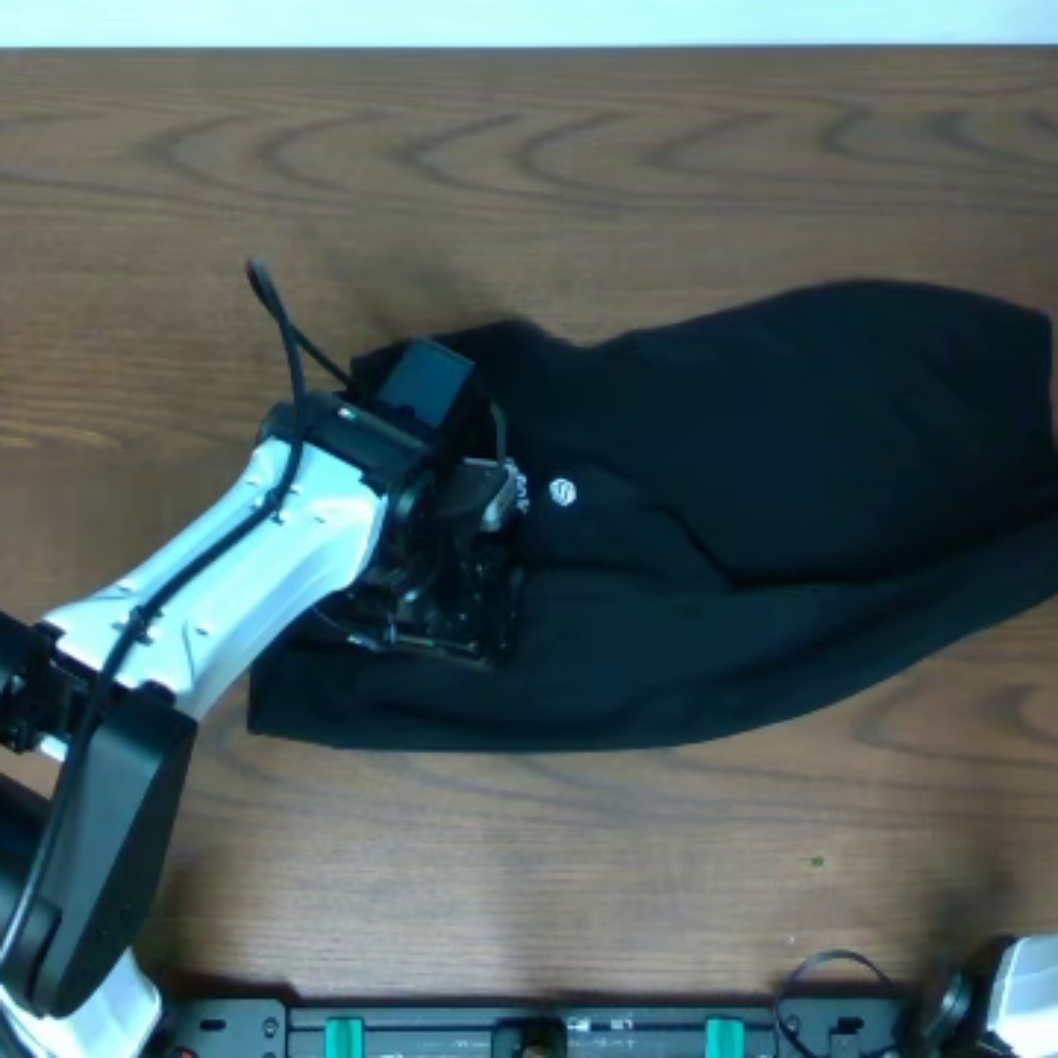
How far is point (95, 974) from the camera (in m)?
0.488
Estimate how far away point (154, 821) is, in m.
0.464
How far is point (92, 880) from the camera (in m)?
0.450
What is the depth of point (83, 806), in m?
0.449
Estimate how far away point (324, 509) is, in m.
0.580
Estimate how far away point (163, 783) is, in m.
0.452
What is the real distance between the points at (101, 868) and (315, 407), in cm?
26.0
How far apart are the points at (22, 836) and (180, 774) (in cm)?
6.2
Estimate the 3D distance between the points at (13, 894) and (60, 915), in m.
0.018
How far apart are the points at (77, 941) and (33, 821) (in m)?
0.050
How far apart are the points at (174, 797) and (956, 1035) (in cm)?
47.0
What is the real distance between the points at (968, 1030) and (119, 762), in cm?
49.1
